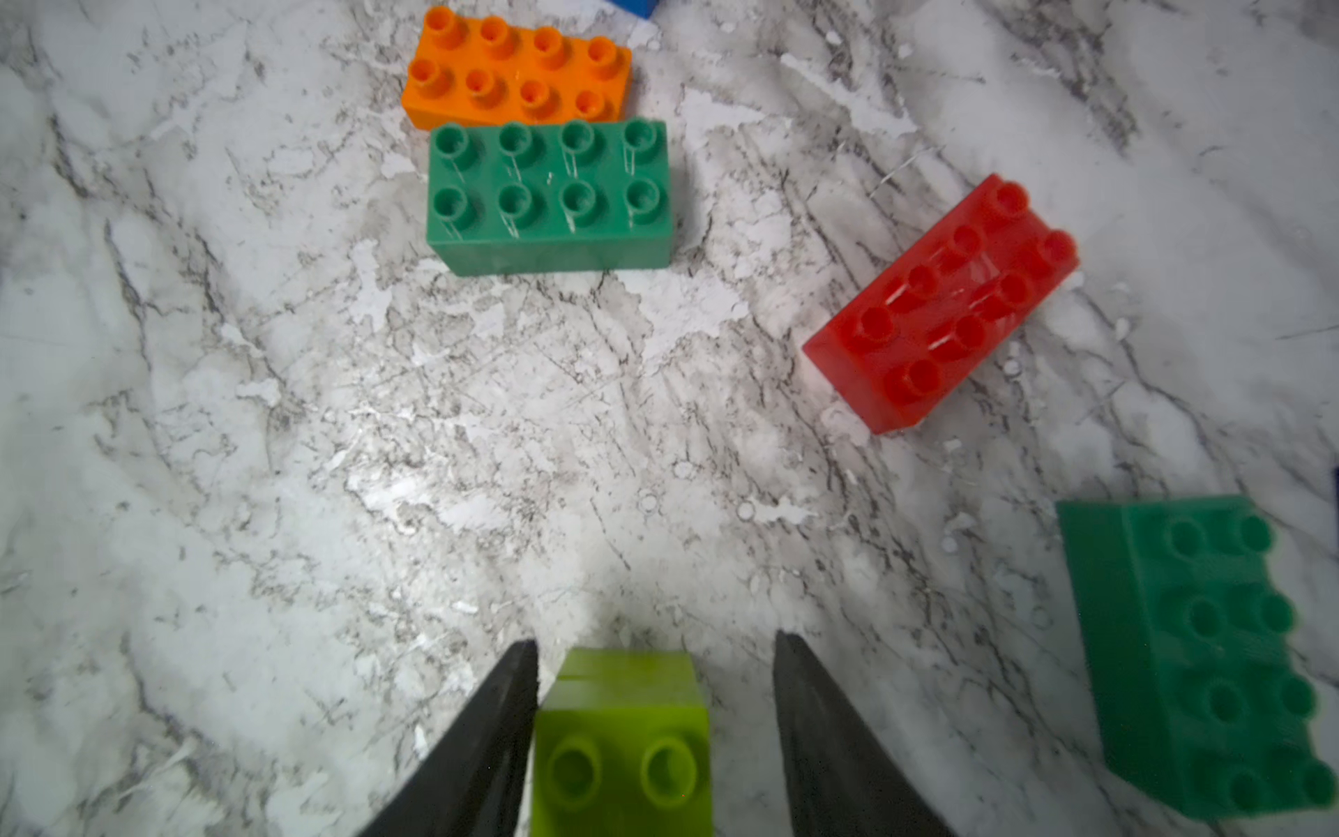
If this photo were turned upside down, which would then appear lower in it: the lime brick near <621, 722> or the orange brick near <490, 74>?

the orange brick

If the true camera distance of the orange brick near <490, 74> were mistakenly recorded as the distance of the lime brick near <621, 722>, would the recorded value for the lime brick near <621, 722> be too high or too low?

too high

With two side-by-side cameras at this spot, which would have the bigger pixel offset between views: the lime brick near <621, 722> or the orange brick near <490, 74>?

the lime brick

